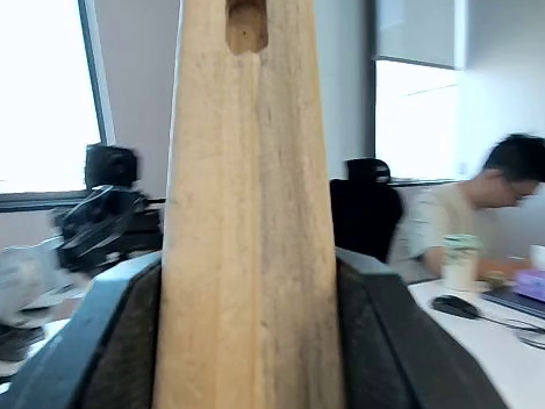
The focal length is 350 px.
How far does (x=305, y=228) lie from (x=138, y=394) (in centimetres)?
5.0

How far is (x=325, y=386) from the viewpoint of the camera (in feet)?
0.236

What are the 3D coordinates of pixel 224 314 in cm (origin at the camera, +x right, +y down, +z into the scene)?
(-1.0, 2.4, 7.4)

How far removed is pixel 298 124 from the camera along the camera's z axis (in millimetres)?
92

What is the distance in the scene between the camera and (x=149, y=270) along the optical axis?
0.078 metres

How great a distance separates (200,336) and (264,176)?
0.040 metres

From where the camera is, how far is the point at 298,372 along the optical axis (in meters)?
0.072

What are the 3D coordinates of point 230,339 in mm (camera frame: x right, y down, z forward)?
(-9, 29, 73)

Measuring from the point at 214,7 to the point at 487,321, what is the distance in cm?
82.2

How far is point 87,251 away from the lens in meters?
0.260

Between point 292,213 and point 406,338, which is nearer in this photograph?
point 406,338

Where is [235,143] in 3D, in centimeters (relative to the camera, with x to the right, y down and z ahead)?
(-0.9, -1.5, 8.7)

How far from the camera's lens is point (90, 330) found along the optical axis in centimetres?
6.0

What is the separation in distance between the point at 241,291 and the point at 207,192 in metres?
0.025

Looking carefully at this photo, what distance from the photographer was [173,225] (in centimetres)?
8.4

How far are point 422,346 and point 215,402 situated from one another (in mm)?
42

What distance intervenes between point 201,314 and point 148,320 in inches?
0.45

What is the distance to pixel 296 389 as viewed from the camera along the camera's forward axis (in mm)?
71

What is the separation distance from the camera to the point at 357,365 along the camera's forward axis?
69 mm

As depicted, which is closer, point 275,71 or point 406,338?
point 406,338
